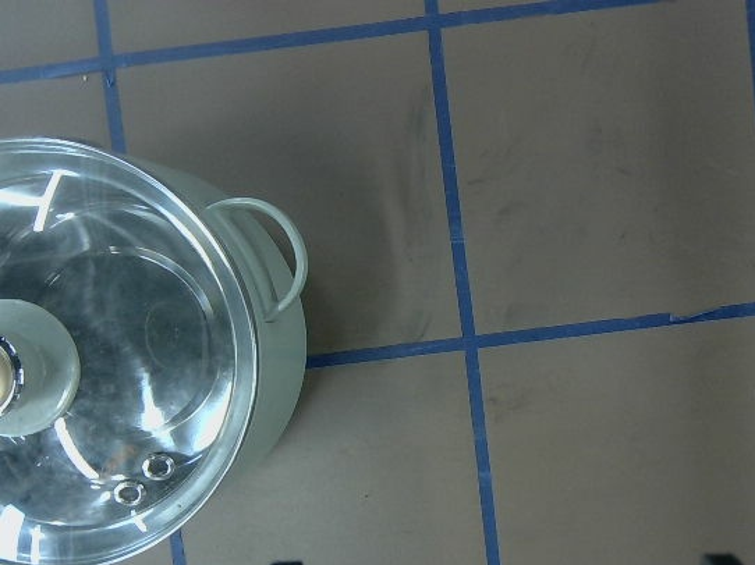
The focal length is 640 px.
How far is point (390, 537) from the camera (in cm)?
50.3
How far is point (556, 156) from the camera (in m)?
0.48
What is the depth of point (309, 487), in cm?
50.0
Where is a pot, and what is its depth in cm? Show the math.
Location: (153, 330)
Edge pixels: (153, 164), (153, 543)
Span in the image = 543 − 164 = 379 px
Physical span ≈ 21.8 cm
Distance = focal length × physical span / span in the image = 640 × 21.8 / 379 = 36.8 cm
